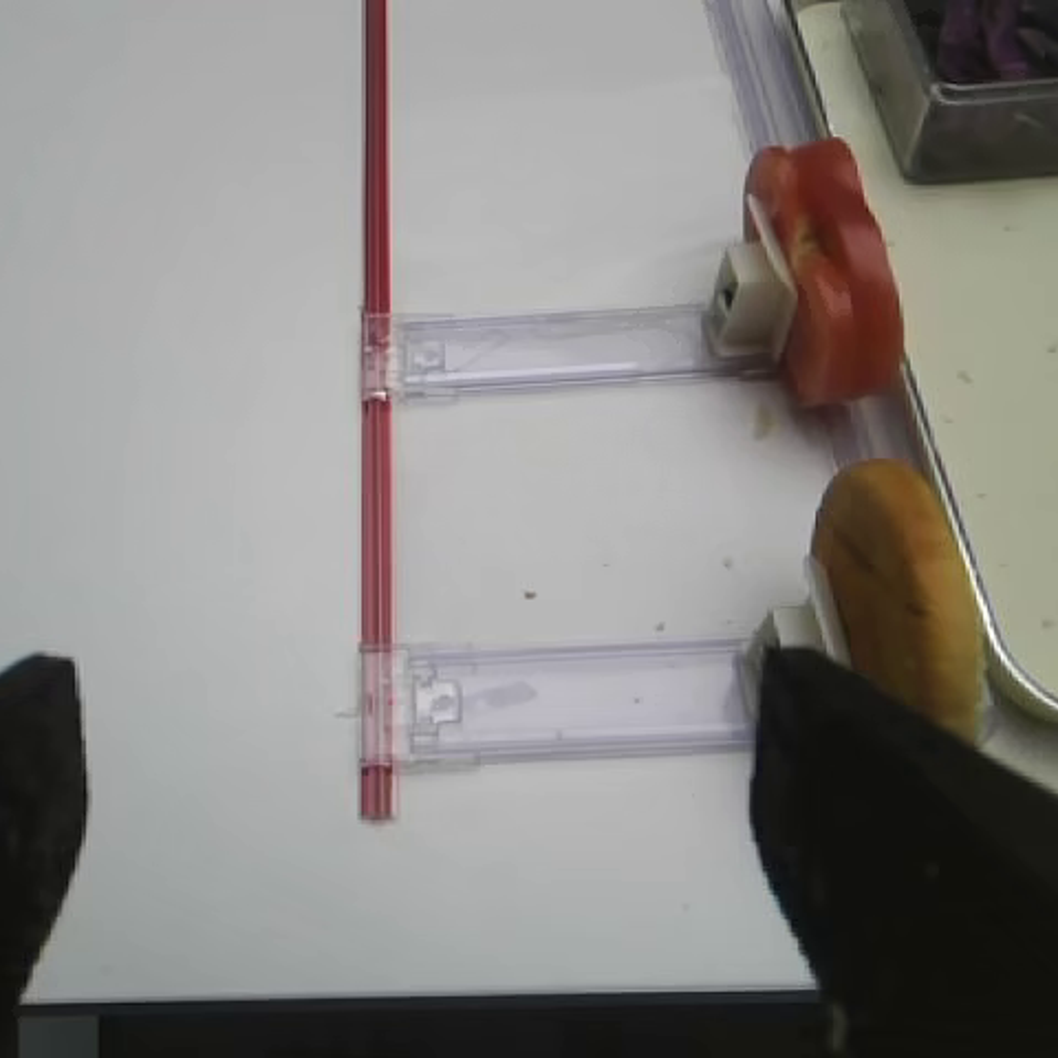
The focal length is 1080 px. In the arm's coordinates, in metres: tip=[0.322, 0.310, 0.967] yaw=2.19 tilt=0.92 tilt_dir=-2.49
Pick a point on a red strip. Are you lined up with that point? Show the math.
Red strip: at (378, 607)
Spot straight below the gripper: (439, 970)
Error right in the image: about -0.019 m
Error up in the image: about 0.112 m
Image right, in the arm's axes = (cos(yaw), sin(yaw)) = (cos(2.19), sin(2.19)) = (-0.580, 0.814)
Image up, in the arm's axes = (-sin(yaw), cos(yaw)) = (-0.814, -0.580)
Move = error right * image right + error up * image up = -0.019 * (-0.580, 0.814) + 0.112 * (-0.814, -0.580) = (-0.080, -0.080) m
Target = tip + move = (0.322, 0.310) + (-0.080, -0.080) = (0.242, 0.230) m
Length of the move = sqrt((-0.080)^2 + (-0.080)^2) = 0.113 m
Lined up (within 0.02 m)? 0.113 >= 0.02, so no
